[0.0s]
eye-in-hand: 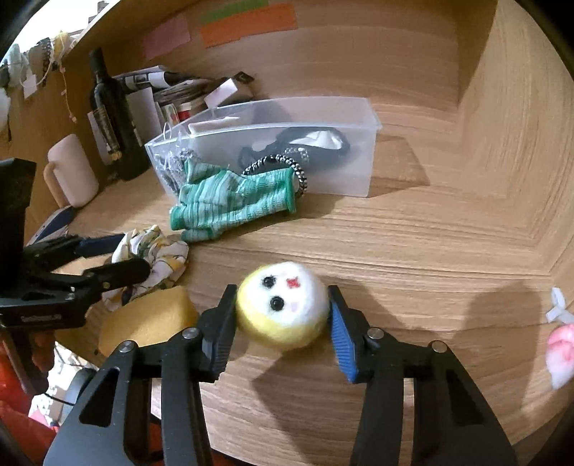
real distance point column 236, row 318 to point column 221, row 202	110 millimetres
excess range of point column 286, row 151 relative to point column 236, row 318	88 millimetres
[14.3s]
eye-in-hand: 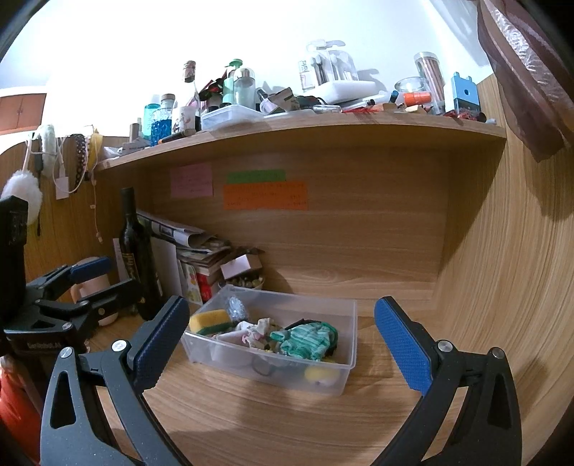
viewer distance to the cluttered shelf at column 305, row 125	235 millimetres
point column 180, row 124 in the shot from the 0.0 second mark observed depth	263 millimetres
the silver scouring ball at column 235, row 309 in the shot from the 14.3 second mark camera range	392 millimetres
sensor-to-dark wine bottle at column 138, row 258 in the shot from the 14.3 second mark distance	383 millimetres
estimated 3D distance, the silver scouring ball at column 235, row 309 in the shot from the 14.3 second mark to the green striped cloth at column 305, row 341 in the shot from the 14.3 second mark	166 millimetres
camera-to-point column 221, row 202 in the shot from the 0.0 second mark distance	180 millimetres
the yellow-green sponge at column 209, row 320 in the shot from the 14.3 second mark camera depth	307 millimetres
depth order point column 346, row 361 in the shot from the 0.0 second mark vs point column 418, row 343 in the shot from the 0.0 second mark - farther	point column 418, row 343 in the shot from the 0.0 second mark
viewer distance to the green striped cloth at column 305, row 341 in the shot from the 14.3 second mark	276 millimetres
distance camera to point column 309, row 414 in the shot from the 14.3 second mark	230 millimetres
